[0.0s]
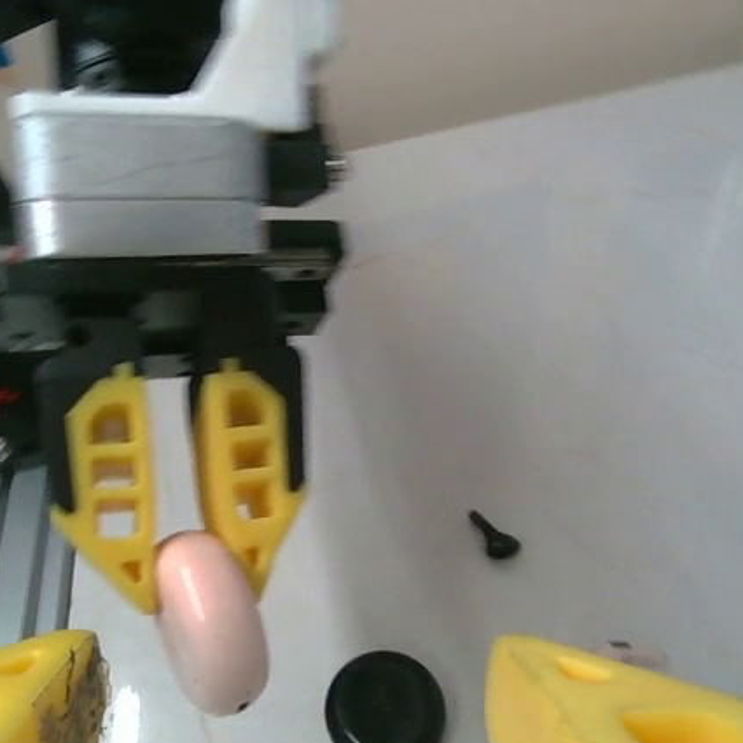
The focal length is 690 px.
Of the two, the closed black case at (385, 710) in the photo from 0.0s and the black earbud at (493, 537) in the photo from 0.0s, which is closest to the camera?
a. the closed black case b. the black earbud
a
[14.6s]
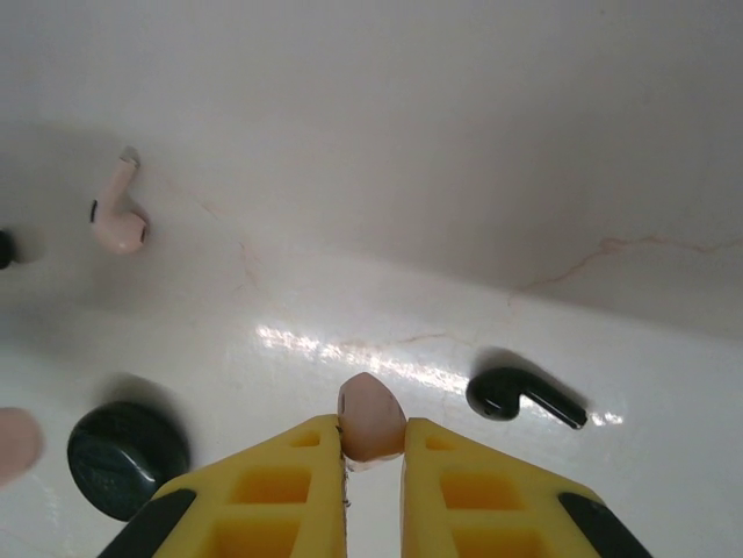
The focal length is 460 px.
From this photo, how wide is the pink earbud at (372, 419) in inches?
0.5 inches
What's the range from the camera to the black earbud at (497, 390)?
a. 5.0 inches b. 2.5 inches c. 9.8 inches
a
